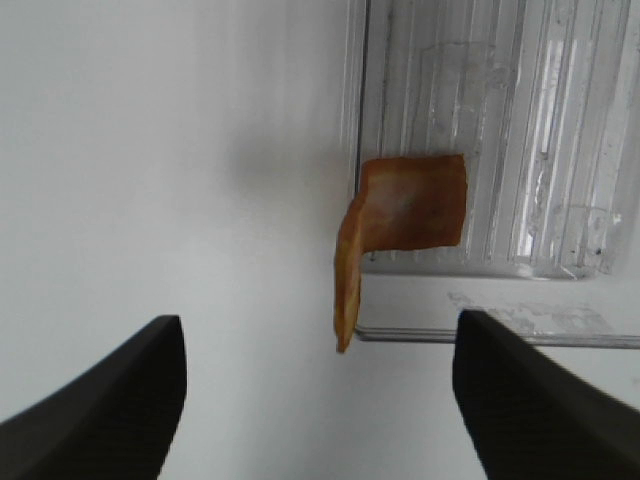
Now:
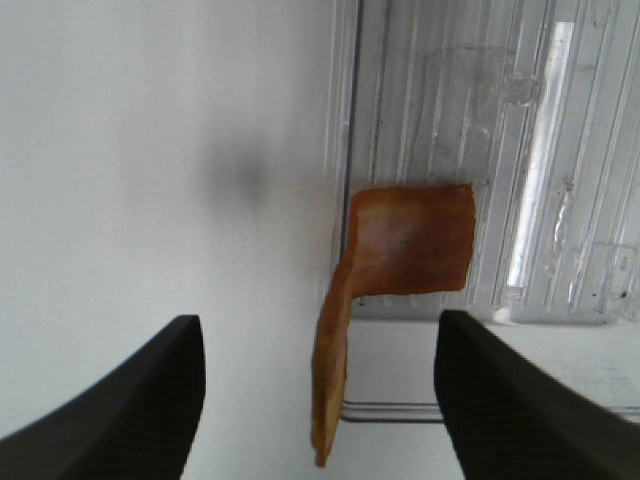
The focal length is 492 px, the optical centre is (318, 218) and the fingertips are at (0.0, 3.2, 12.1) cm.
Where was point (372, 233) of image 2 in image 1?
[380, 196]
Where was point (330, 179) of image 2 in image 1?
[345, 153]
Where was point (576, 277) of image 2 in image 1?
[556, 236]
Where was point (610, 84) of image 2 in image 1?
[575, 70]
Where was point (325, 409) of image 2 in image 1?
[344, 304]
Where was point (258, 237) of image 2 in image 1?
[285, 201]
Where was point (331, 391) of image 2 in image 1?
[349, 295]
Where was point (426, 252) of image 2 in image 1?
[426, 213]
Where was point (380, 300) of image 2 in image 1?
[388, 255]
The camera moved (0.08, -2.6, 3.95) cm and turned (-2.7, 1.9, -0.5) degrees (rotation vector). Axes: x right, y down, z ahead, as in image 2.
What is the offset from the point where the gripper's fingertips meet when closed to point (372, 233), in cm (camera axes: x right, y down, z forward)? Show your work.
In image 1: (380, 196)
Lens distortion: small
With the camera's turn undone = (380, 196) rotated by (2.7, -1.9, 0.5) degrees = (364, 173)
Parallax in y = 173 - 233 = -60 px
Pixels from centre = 173 - 218 = -45 px
Depth = (focal length · move down - pixels from centre · move ahead) / parallax = (492 · (-2.6) - (-45) · 3.95) / (-60) = (-1279.2 - (-177.75)) / (-60) = -1101.45 / (-60) = 18.4 cm
Right of the camera = (x - centre x) · depth / focal length = (372 - 318) · 18.4 / 492 = 2.0 cm
Down from the camera = (y - centre y) · depth / focal length = (233 - 218) · 18.4 / 492 = 0.6 cm
Offset = (right, down, depth) - fingertips = (2.0, 0.6, 18.4) - (0.0, 3.2, 12.1) = (2.0, -2.6, 6.3) cm
Between the fingers? no
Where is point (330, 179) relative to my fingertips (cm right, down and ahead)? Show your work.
In image 1: (345, 153)
Lens distortion: small
With the camera's turn undone = (345, 153) rotated by (2.7, -1.9, 0.5) degrees = (329, 130)
Parallax in y = 130 - 179 = -49 px
Pixels from centre = 130 - 218 = -88 px
Depth = (focal length · move down - pixels from centre · move ahead) / parallax = (492 · (-2.6) - (-88) · 3.95) / (-49) = (-1279.2 - (-347.6)) / (-49) = -931.6 / (-49) = 19.0 cm
Right of the camera = (x - centre x) · depth / focal length = (330 - 318) · 19.0 / 492 = 0.5 cm
Down from the camera = (y - centre y) · depth / focal length = (179 - 218) · 19.0 / 492 = -1.5 cm
Offset = (right, down, depth) - fingertips = (0.5, -1.5, 19.0) - (0.0, 3.2, 12.1) = (0.5, -4.7, 6.9) cm
Between the fingers? no
